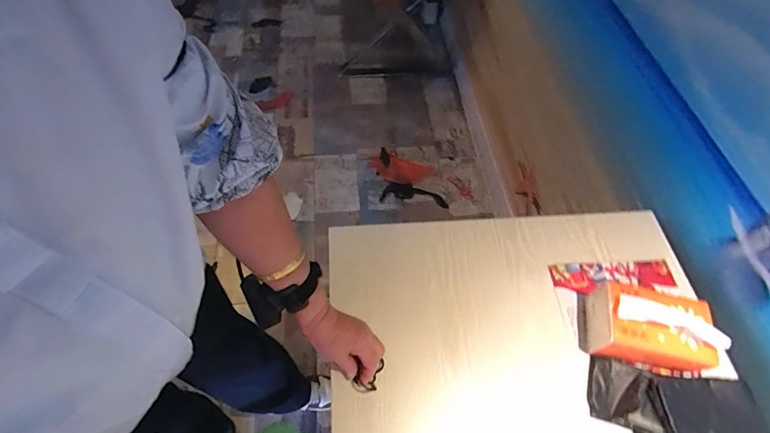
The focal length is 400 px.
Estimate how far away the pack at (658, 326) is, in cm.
57.9
